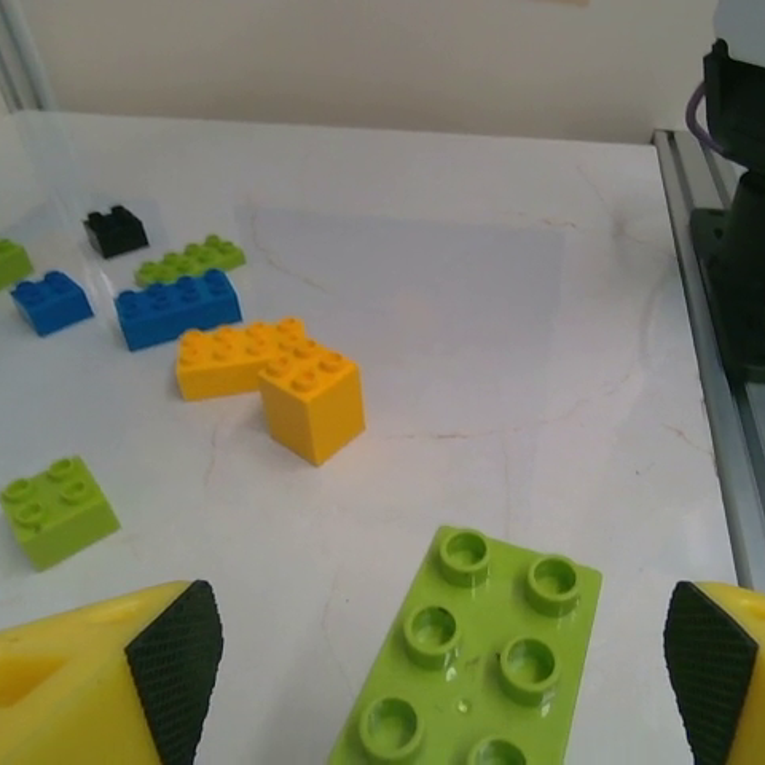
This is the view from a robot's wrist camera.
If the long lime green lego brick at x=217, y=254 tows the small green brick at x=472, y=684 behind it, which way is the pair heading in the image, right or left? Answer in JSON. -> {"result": "left"}
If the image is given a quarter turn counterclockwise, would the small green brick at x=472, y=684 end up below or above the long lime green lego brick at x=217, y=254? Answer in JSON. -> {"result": "above"}
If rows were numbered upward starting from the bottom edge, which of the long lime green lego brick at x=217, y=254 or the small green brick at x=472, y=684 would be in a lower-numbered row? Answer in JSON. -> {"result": "the small green brick"}
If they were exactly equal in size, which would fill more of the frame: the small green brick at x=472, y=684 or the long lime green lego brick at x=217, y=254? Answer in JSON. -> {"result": "the small green brick"}
